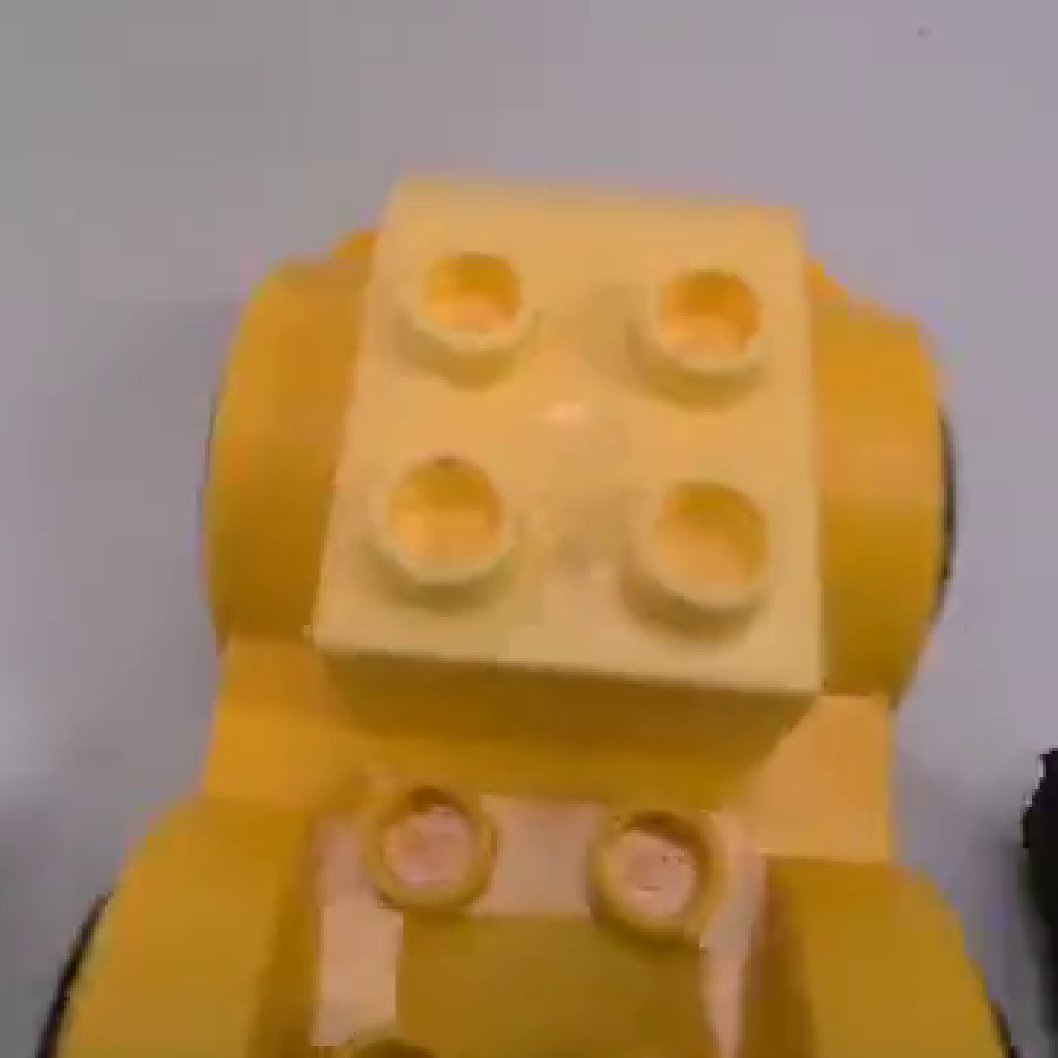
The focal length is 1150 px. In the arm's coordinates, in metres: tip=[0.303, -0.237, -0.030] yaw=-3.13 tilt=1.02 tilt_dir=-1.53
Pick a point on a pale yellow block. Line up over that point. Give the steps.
Pale yellow block: pixel (577, 451)
Going straight down, the gripper lands at: (480, 816)
Error right in the picture ≈ 0.008 m
Error up in the picture ≈ 0.018 m
Picture right, in the arm's axes = (cos(yaw), sin(yaw)) = (cos(-3.13), sin(-3.13)) = (-1.000, -0.012)
Picture up, in the arm's axes = (-sin(yaw), cos(yaw)) = (0.012, -1.000)
Move = error right × picture right + error up × picture up = 0.008 × (-1.000, -0.012) + 0.018 × (0.012, -1.000) = (-0.008, -0.018) m
Goal = tip + move = (0.303, -0.237) + (-0.008, -0.018) = (0.295, -0.255) m
Length of the move = √((-0.008)² + (-0.018)²) = 0.01970 m
Lined up before the move (within 0.02 m)? 0.01970 < 0.02, so yes
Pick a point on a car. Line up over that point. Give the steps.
Car: pixel (282, 483)
Going straight down, the gripper lands at: (480, 816)
Error right in the picture ≈ -0.014 m
Error up in the picture ≈ 0.019 m
Picture right, in the arm's axes = (cos(yaw), sin(yaw)) = (cos(-3.13), sin(-3.13)) = (-1.000, -0.012)
Picture up, in the arm's axes = (-sin(yaw), cos(yaw)) = (0.012, -1.000)
Move = error right × picture right + error up × picture up = -0.014 × (-1.000, -0.012) + 0.019 × (0.012, -1.000) = (0.014, -0.019) m
Goal = tip + move = (0.303, -0.237) + (0.014, -0.019) = (0.317, -0.256) m
Length of the move = √(0.014² + (-0.019)²) = 0.024 m
Lined up before the move (within 0.02 m)? 0.024 ≥ 0.02, so no
